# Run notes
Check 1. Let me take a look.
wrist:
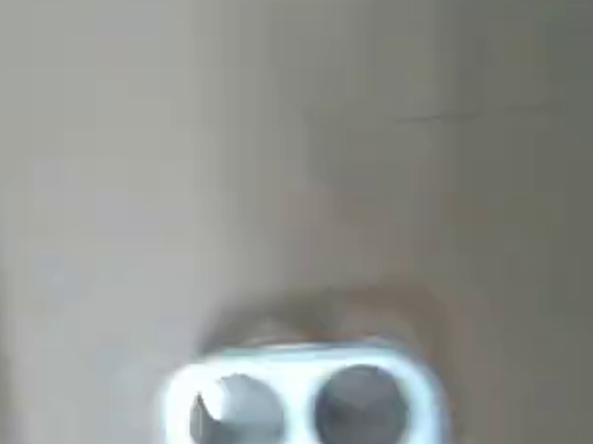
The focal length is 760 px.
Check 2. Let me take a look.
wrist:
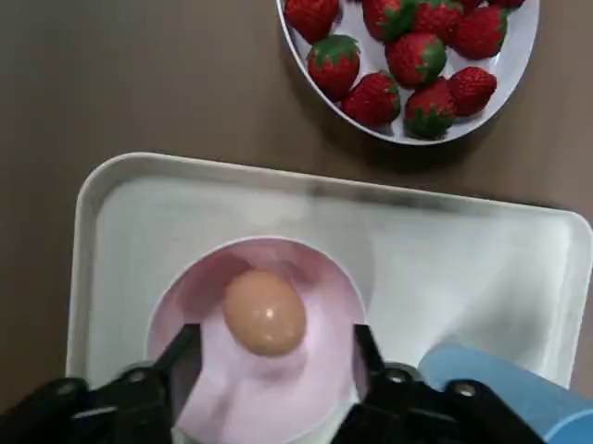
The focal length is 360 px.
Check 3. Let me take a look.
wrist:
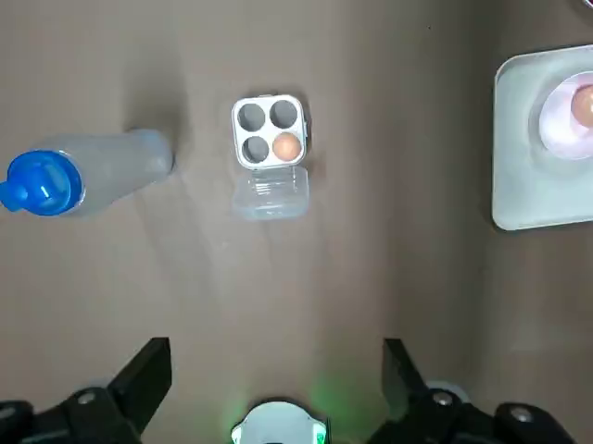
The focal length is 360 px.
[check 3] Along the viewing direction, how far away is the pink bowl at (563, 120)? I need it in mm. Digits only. 539
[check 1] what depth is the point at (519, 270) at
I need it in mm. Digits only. 302
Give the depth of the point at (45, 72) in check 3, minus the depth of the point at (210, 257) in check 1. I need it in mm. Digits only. 230
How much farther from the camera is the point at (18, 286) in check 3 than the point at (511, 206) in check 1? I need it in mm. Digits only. 338
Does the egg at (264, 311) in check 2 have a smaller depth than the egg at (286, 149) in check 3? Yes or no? yes
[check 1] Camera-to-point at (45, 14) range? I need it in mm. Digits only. 308
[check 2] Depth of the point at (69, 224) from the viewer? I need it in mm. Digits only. 202
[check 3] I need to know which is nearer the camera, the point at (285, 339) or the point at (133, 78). point at (133, 78)
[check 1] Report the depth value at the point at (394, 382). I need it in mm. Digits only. 285
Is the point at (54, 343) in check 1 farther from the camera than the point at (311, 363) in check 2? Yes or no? yes
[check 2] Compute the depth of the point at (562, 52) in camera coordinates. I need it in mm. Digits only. 283
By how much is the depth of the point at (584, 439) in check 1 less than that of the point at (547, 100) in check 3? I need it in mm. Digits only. 225
